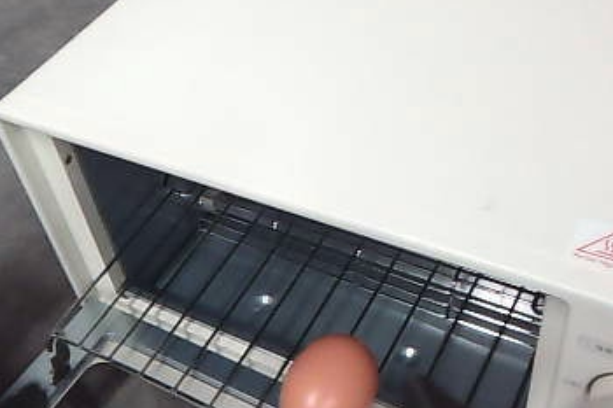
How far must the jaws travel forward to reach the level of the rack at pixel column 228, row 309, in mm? 364 mm.
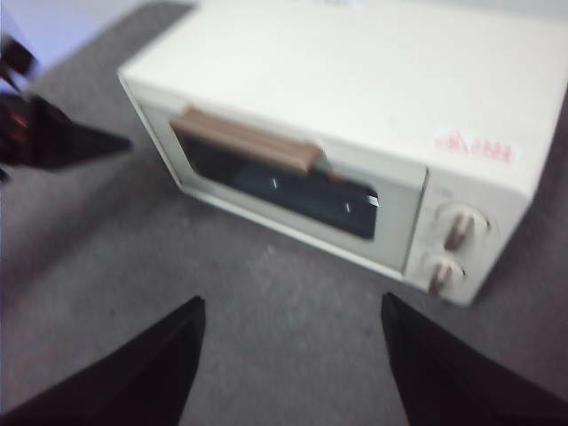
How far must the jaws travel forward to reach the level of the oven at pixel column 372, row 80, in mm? 237 mm.
